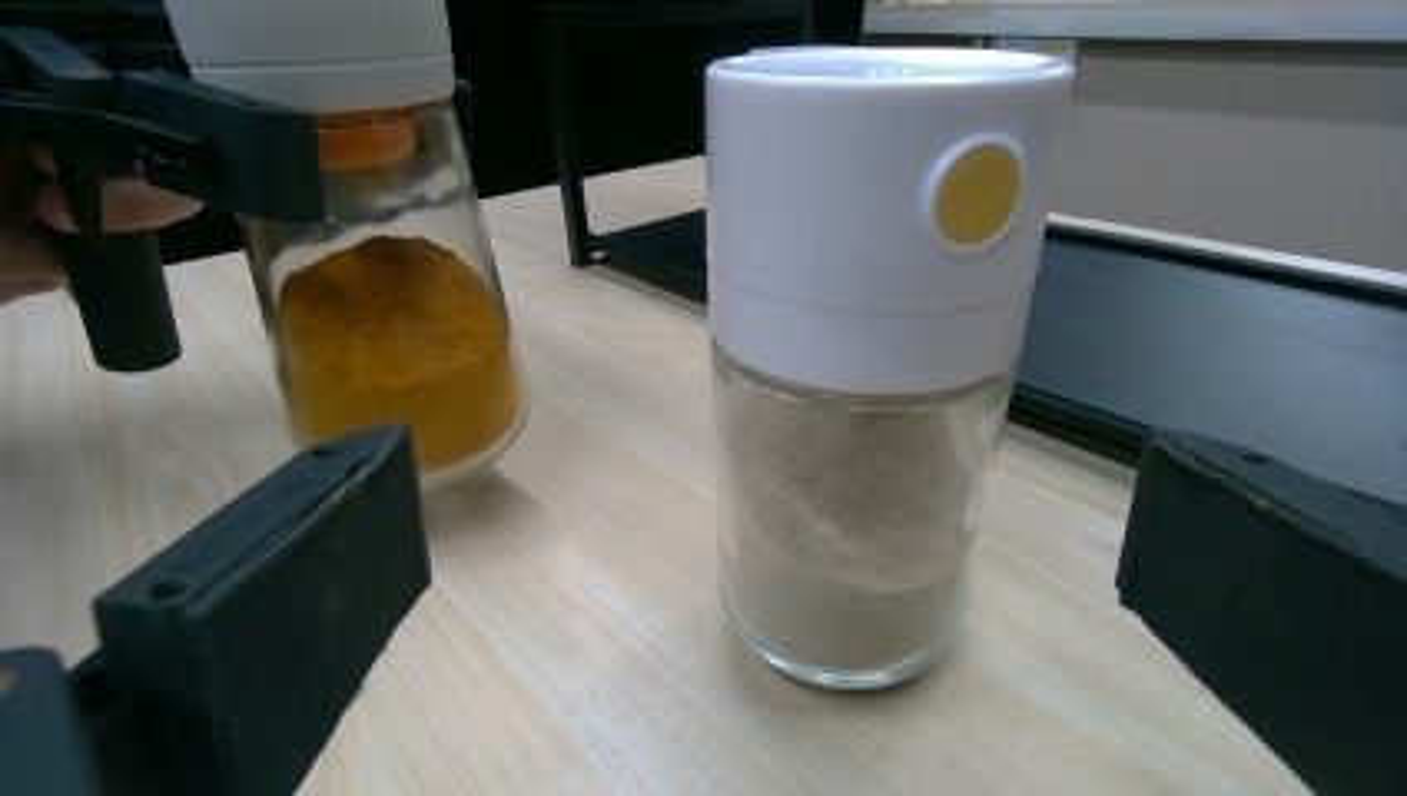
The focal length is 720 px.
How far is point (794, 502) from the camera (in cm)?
14.4
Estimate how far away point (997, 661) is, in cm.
18.0
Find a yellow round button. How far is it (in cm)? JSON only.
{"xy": [980, 197], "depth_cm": 11.0}
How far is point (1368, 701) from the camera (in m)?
0.065
